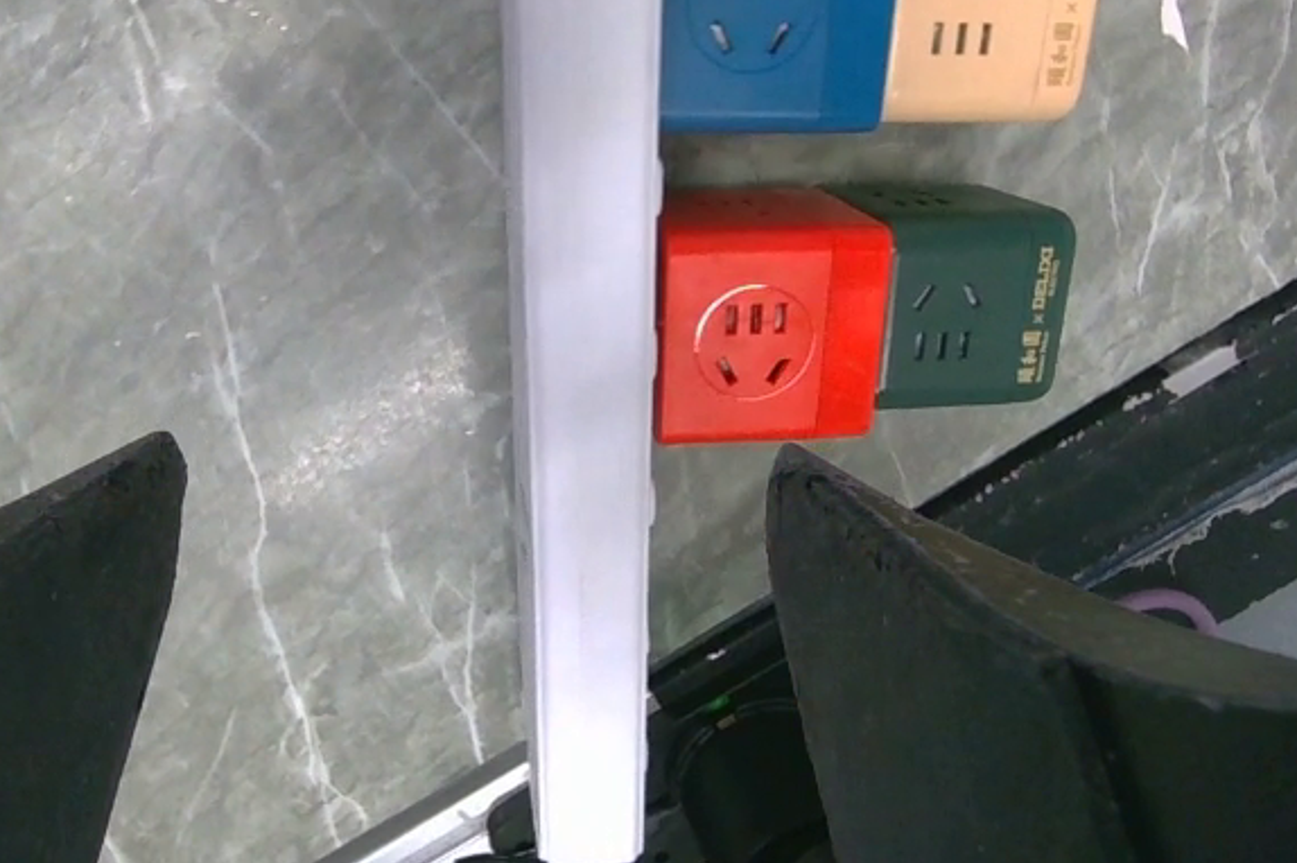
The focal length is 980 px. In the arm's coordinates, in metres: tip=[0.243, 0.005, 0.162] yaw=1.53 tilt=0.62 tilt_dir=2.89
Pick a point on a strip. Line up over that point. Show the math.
Strip: at (581, 317)
Spot straight below the gripper: (419, 259)
Error right in the image: about 0.033 m
Error up in the image: about 0.002 m
Image right, in the arm's axes = (cos(yaw), sin(yaw)) = (cos(1.53), sin(1.53)) = (0.041, 0.999)
Image up, in the arm's axes = (-sin(yaw), cos(yaw)) = (-0.999, 0.041)
Move = error right * image right + error up * image up = 0.033 * (0.041, 0.999) + 0.002 * (-0.999, 0.041) = (-0.001, 0.033) m
Target = tip + move = (0.243, 0.005) + (-0.001, 0.033) = (0.242, 0.038) m
Length of the move = sqrt((-0.001)^2 + 0.033^2) = 0.033 m
Lined up before the move (within 0.02 m)? 0.033 >= 0.02, so no
